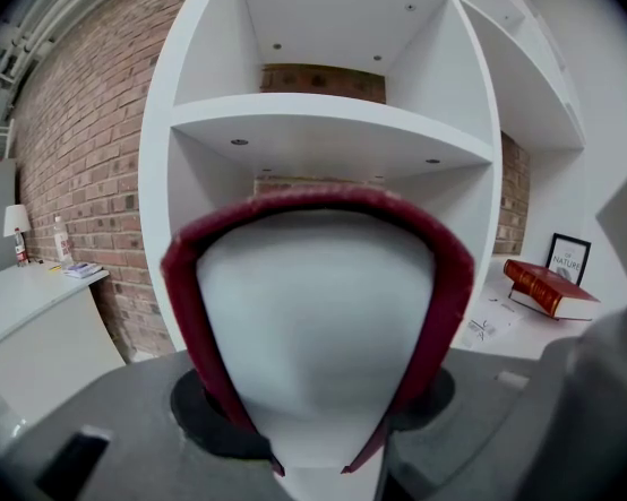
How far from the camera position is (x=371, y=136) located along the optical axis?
11.1 centimetres

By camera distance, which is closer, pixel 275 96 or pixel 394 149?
pixel 275 96

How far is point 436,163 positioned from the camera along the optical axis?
5.60 inches

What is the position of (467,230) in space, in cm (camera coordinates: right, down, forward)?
(15.4, -2.0, 13.5)

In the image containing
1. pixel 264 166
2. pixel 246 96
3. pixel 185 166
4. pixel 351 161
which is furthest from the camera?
pixel 264 166

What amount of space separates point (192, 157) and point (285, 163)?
12.4cm

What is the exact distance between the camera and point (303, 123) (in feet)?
0.33

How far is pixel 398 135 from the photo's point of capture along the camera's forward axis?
0.331 ft

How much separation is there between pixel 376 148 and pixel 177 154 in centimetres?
16.1

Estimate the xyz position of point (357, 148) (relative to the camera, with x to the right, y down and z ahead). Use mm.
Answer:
(40, -95, 142)

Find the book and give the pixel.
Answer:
(320,304)

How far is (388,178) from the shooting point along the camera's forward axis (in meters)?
0.26

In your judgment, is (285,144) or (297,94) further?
(285,144)

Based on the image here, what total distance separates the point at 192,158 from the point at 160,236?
6.7 centimetres

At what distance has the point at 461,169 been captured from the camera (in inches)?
5.26

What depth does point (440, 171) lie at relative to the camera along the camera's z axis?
162 millimetres

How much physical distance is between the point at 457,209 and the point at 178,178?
25.5cm

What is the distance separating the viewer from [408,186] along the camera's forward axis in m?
0.23
